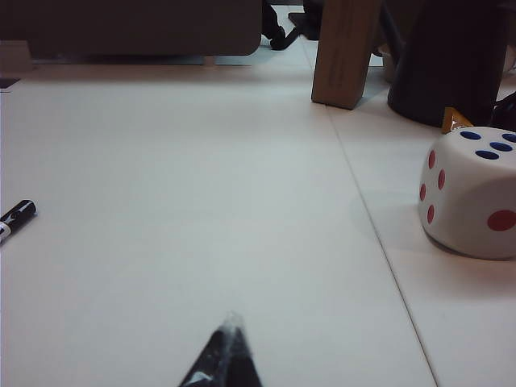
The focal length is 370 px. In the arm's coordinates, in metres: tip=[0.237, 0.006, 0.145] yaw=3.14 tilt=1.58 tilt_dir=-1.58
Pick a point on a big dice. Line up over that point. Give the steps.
Big dice: pixel (472, 194)
Where the gripper would land: below the picture
Gap right in the picture ~ 0.158 m
Gap up in the picture ~ 0.167 m
Picture right, in the arm's axes = (cos(yaw), sin(yaw)) = (cos(3.14), sin(3.14)) = (-1.000, 0.002)
Picture up, in the arm's axes = (-sin(yaw), cos(yaw)) = (-0.002, -1.000)
Move = gap right * picture right + gap up * picture up = 0.158 * (-1.000, 0.002) + 0.167 * (-0.002, -1.000) = (-0.158, -0.167) m
Target = tip + move = (0.237, 0.006) + (-0.158, -0.167) = (0.079, -0.161) m
Length of the move = sqrt((-0.158)**2 + (-0.167)**2) = 0.230 m
Lined up already (within 0.02 m)? 0.230 >= 0.02, so no
